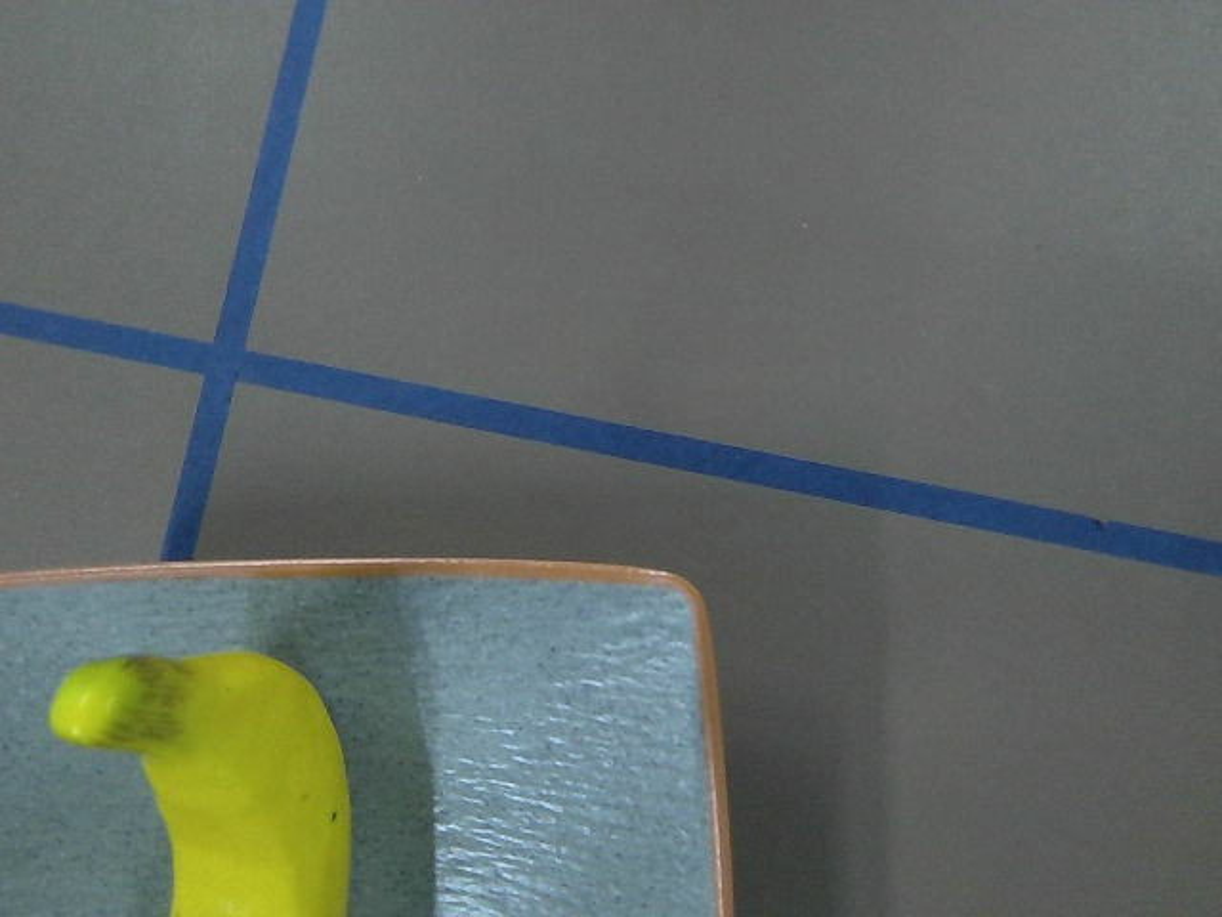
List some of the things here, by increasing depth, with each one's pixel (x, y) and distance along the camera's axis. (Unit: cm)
yellow banana: [241, 755]; 18.8 cm
gray tray: [520, 738]; 21.9 cm

